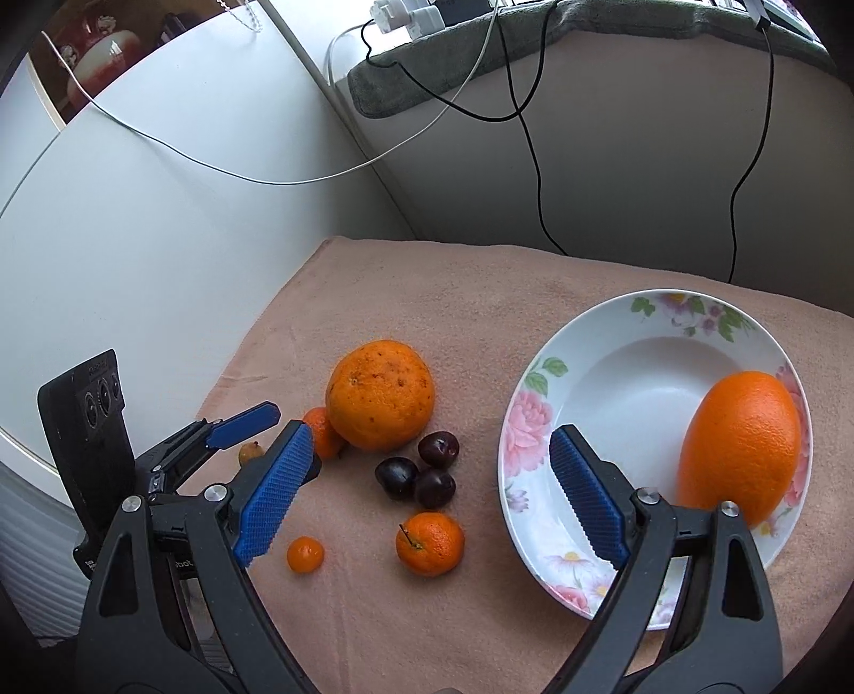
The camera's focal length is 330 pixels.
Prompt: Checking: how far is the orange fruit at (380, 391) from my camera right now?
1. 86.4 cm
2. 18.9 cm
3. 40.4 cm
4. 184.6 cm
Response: 2

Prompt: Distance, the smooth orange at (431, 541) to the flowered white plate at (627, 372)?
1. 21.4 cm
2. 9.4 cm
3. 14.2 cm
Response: 3

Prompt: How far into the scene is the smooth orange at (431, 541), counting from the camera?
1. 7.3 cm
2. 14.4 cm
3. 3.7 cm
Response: 2

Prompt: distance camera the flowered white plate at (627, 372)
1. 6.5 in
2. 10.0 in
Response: 1

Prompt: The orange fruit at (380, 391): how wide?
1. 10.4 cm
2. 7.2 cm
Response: 2

